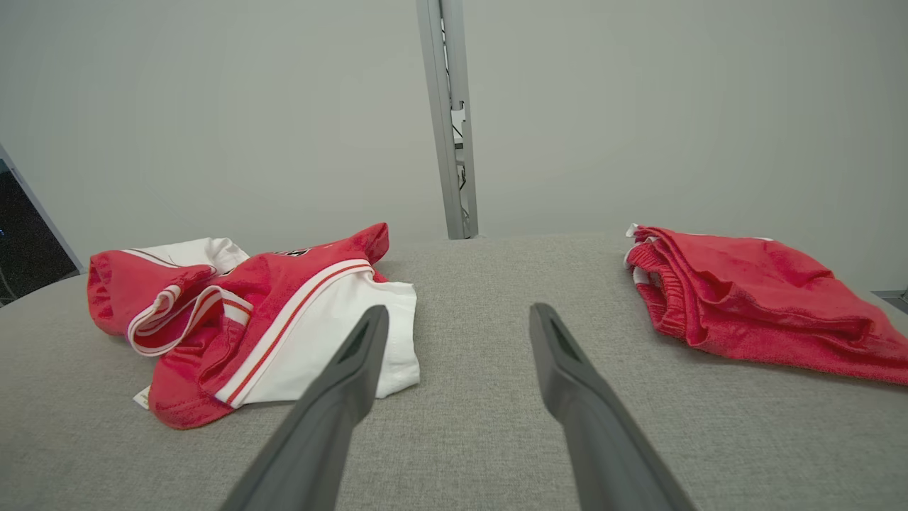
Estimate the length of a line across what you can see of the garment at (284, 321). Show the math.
Actual size ≈ 19.7 cm
Edge pixels: (129, 341), (414, 306)
Size in pixels = √((414 − 129)² + (341 − 306)²) = 287 px
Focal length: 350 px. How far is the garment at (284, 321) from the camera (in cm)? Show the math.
Depth = focal length × actual size / size in pixels = 350 × 19.7 / 287 = 24.0 cm
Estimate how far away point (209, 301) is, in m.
0.255
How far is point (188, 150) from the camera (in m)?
0.702
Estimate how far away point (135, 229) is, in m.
0.809
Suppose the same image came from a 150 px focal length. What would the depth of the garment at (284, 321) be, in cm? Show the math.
Depth = focal length × actual size / size in pixels = 150 × 19.7 / 287 = 10.3 cm
